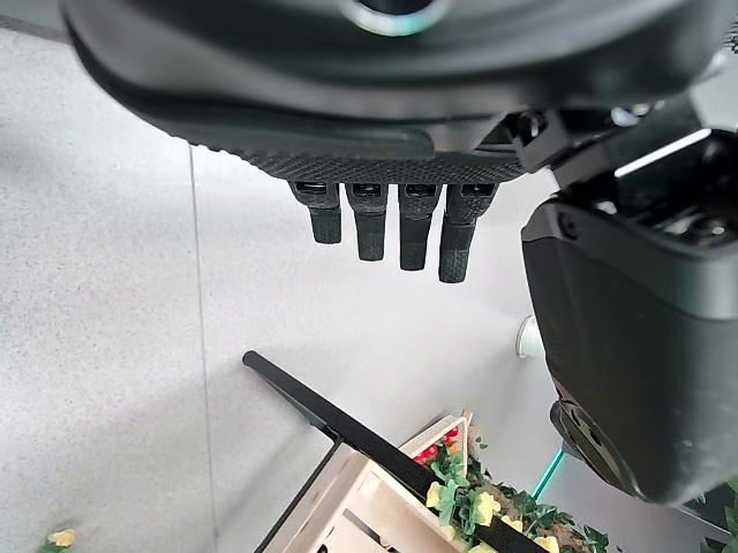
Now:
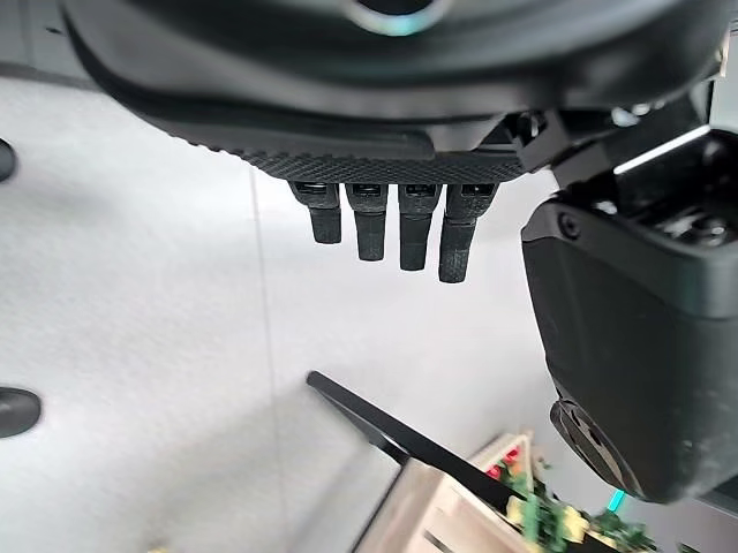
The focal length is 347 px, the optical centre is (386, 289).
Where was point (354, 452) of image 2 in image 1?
[292, 432]
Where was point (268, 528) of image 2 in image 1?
[193, 508]
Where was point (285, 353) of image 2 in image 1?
[220, 331]
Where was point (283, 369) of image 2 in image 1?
[216, 348]
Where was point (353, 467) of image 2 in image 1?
[289, 447]
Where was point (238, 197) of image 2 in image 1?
[170, 160]
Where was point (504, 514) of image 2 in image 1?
[424, 497]
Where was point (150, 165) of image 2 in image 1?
[66, 114]
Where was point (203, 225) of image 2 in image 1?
[128, 187]
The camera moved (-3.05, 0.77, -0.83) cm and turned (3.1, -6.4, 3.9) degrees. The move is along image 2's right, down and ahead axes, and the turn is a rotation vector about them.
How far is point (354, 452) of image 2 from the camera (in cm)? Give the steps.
Same point in image 1: (292, 432)
Lens distortion: small
Corrected for the turn = (292, 432) rotated by (-3.1, 6.4, -3.9) degrees = (341, 456)
Parallax in x = 341 − 354 = -13 px
Pixels from centre = 341 − 386 = -45 px
Depth = (focal length × move right − pixels from centre × move ahead) / parallax = (347 × (-3.05) − (-45) × (-0.83)) / (-13) = (-1058.35 − 37.35) / (-13) = -1095.7 / (-13) = 84.3 cm
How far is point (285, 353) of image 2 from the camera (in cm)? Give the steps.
Same point in image 1: (220, 331)
Lens distortion: small
Corrected for the turn = (220, 331) rotated by (-3.1, 6.4, -3.9) degrees = (268, 357)
Parallax in x = 268 − 285 = -17 px
Pixels from centre = 268 − 386 = -118 px
Depth = (focal length × move right − pixels from centre × move ahead) / parallax = (347 × (-3.05) − (-118) × (-0.83)) / (-17) = (-1058.35 − 97.94) / (-17) = -1156.29 / (-17) = 68.0 cm
